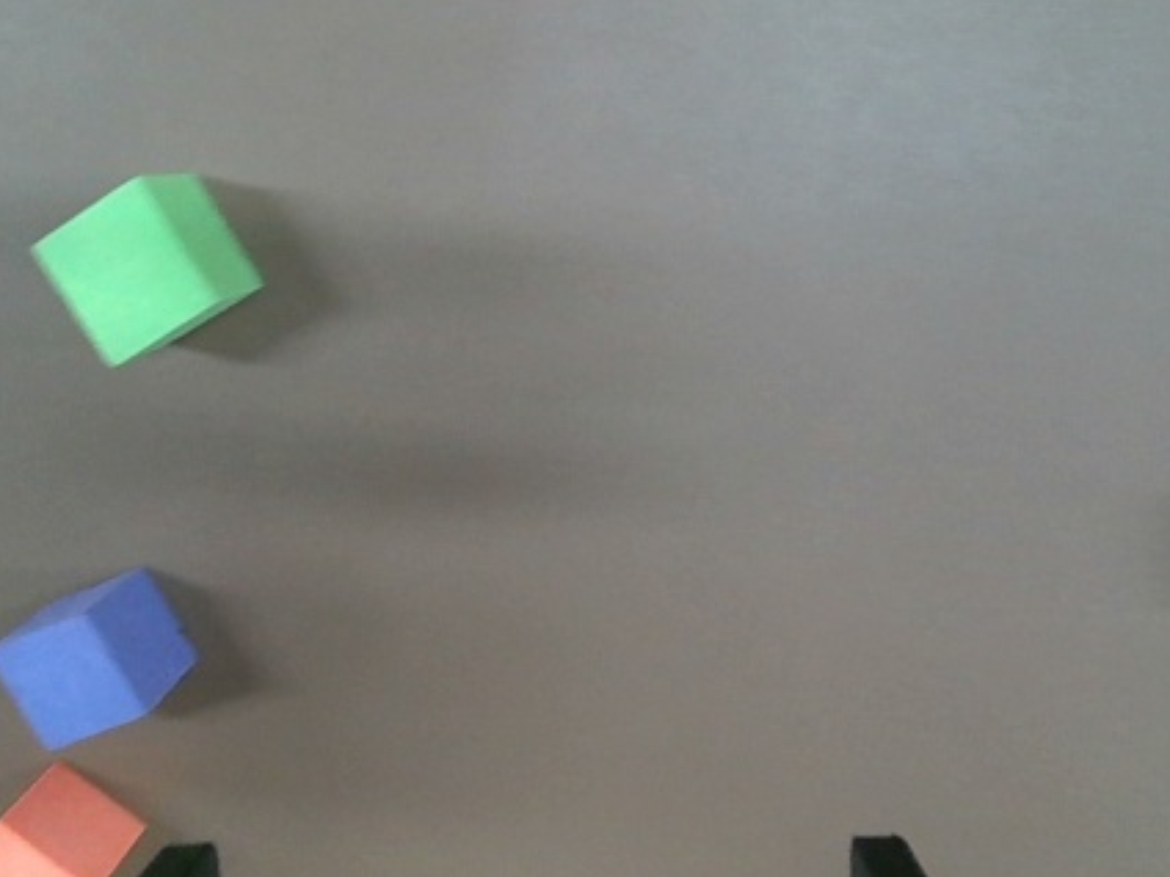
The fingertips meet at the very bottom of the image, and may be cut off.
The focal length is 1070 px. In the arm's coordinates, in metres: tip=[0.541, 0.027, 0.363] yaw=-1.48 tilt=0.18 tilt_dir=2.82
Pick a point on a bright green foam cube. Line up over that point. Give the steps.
Bright green foam cube: at (147, 266)
Spot straight below the gripper: (634, 380)
Gap right in the image: about -0.202 m
Gap up in the image: about 0.063 m
Image right, in the arm's axes = (cos(yaw), sin(yaw)) = (cos(-1.48), sin(-1.48)) = (0.091, -0.996)
Image up, in the arm's axes = (-sin(yaw), cos(yaw)) = (0.996, 0.091)
Move = gap right * image right + gap up * image up = -0.202 * (0.091, -0.996) + 0.063 * (0.996, 0.091) = (0.044, 0.207) m
Goal = tip + move = (0.541, 0.027) + (0.044, 0.207) = (0.585, 0.234) m
Length of the move = sqrt(0.044^2 + 0.207^2) = 0.212 m
Already lined up (within 0.02 m)? 0.212 >= 0.02, so no
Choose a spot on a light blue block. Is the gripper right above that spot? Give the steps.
Light blue block: at (103, 652)
Spot straight below the gripper: (634, 380)
Gap right in the image: about -0.250 m
Gap up in the image: about -0.118 m
Image right, in the arm's axes = (cos(yaw), sin(yaw)) = (cos(-1.48), sin(-1.48)) = (0.091, -0.996)
Image up, in the arm's axes = (-sin(yaw), cos(yaw)) = (0.996, 0.091)
Move = gap right * image right + gap up * image up = -0.250 * (0.091, -0.996) + (-0.118) * (0.996, 0.091) = (-0.140, 0.238) m
Goal = tip + move = (0.541, 0.027) + (-0.140, 0.238) = (0.401, 0.265) m
Length of the move = sqrt((-0.140)^2 + 0.238^2) = 0.276 m
Lined up (within 0.02 m)? 0.276 >= 0.02, so no
